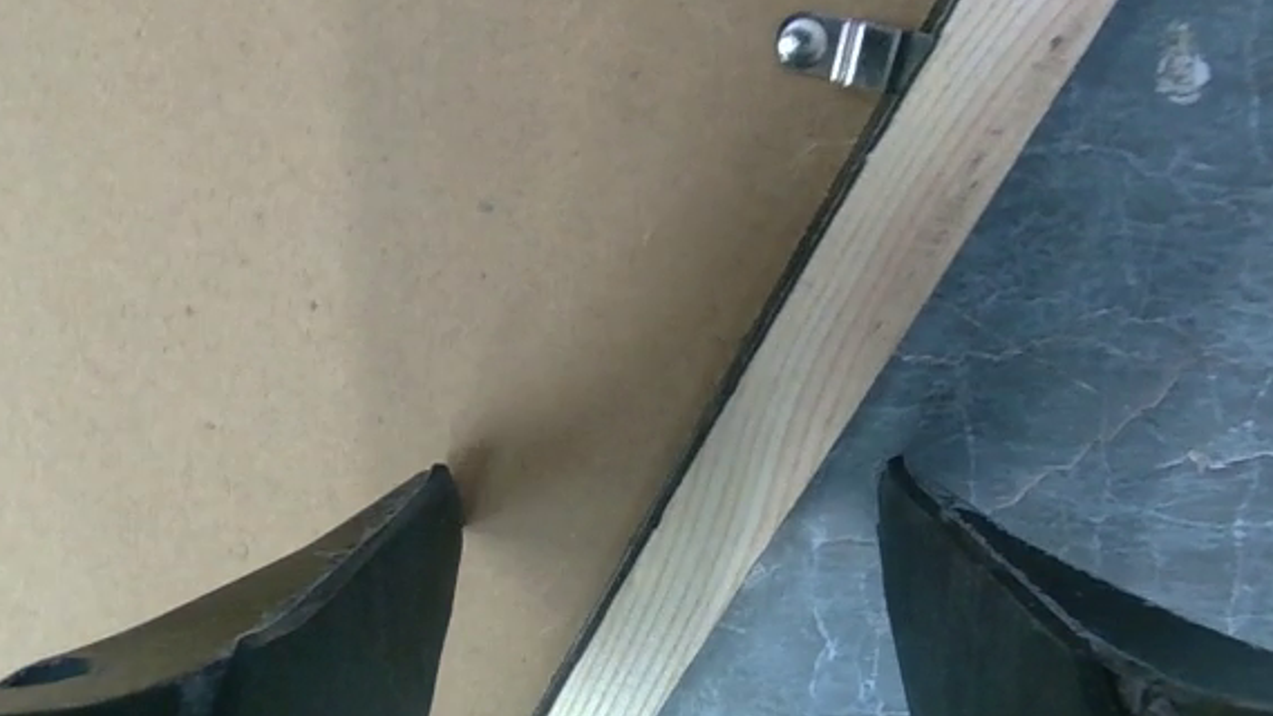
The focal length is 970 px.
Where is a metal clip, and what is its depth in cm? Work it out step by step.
Position in the image: (862, 52)
Edge pixels: (776, 37), (919, 66)
Size in pixels = √((919 − 776)² + (66 − 37)²) = 146 px
True size ≈ 1.9 cm
Distance from the camera = focal length × true size / size in pixels = 970 × 1.9 / 146 = 12.6 cm
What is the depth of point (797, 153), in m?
0.13
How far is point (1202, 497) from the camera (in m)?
0.14
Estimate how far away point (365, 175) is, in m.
0.14
